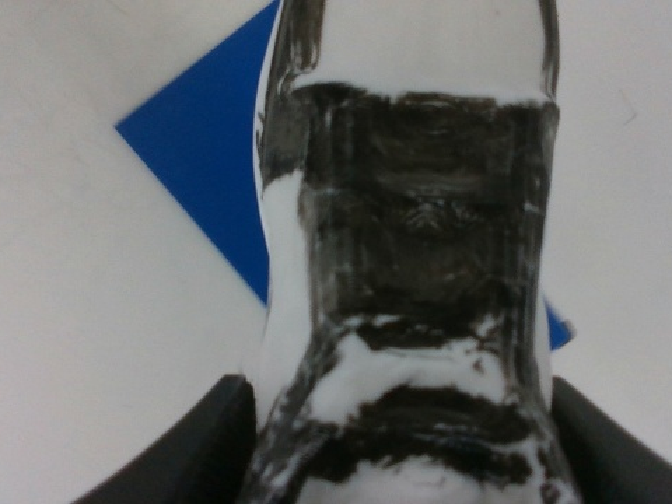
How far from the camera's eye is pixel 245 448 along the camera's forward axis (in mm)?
104

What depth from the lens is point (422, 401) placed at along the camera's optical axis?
75 mm

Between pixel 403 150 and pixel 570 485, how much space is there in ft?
0.183

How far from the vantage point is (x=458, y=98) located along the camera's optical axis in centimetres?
8.8

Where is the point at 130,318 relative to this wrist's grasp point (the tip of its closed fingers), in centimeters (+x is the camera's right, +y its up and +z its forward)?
(-8.8, 0.7, 12.8)

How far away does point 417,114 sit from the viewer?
0.283ft

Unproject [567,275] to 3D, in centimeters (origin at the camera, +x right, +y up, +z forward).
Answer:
(10.0, -1.0, 27.1)

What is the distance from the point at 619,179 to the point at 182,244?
18.6 centimetres

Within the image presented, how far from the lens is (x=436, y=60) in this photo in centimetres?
8.9

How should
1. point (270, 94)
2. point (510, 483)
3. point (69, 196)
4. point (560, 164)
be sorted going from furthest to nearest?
point (560, 164), point (69, 196), point (270, 94), point (510, 483)

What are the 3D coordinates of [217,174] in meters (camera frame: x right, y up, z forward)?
(-0.046, 0.030, 0.247)

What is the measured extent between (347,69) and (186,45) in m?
0.175

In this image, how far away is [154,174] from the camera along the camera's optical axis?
0.245 metres

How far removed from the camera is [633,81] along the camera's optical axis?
27.3 cm

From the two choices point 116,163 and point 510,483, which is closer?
point 510,483

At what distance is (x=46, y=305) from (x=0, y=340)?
2.1 centimetres

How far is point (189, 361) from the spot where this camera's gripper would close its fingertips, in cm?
14.9

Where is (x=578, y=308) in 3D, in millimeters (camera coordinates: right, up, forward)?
(105, -24, 272)

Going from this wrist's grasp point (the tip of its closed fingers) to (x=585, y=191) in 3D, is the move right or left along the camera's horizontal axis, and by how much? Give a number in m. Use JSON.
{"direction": "right", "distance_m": 0.098}

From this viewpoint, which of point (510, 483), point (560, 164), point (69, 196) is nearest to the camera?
point (510, 483)

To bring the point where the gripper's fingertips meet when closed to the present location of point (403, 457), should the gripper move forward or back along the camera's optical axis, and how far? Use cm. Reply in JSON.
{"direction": "back", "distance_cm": 4.6}

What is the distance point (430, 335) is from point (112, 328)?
7.68 inches

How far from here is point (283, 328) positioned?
9.1 cm

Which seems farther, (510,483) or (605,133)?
(605,133)

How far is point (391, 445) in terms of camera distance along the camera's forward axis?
0.239 feet

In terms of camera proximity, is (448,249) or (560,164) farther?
(560,164)
